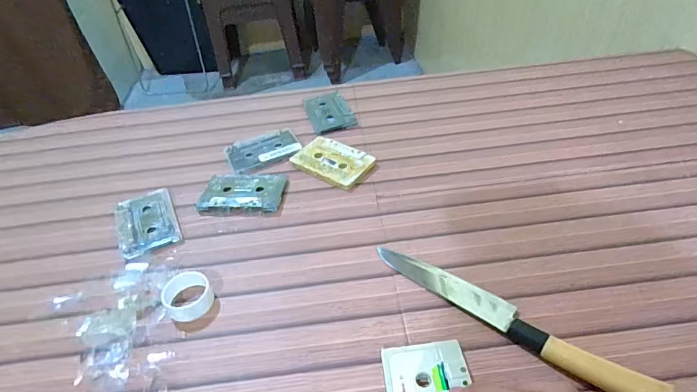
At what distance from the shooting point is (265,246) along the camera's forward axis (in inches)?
17.34

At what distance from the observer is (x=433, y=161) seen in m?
0.531

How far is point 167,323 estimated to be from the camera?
0.374 metres

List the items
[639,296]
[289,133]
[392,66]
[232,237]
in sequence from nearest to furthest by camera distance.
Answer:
1. [639,296]
2. [232,237]
3. [289,133]
4. [392,66]

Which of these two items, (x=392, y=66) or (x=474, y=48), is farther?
(x=392, y=66)

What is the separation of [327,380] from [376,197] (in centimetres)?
22.2

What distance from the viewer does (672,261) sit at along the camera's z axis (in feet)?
1.255

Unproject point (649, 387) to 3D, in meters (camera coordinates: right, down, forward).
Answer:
(0.210, 0.133, 0.284)

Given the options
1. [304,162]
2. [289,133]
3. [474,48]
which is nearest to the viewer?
[304,162]

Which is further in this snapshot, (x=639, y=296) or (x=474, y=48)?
(x=474, y=48)

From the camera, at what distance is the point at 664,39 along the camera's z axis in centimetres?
72.8

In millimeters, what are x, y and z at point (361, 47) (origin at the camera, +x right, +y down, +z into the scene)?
(83, -926, 2534)

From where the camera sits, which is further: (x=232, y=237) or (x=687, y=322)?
(x=232, y=237)

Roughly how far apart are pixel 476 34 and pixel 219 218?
1.442m

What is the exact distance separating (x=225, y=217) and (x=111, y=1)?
2.330m

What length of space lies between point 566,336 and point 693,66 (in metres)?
0.592

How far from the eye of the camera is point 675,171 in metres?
0.478

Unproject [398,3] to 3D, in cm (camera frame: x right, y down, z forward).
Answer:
(29.7, -114.2, 241.1)

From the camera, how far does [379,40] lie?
255.3 centimetres

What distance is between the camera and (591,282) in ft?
1.216

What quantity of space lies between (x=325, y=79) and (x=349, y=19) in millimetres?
388

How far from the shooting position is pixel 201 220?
18.79 inches

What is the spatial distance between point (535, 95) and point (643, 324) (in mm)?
398
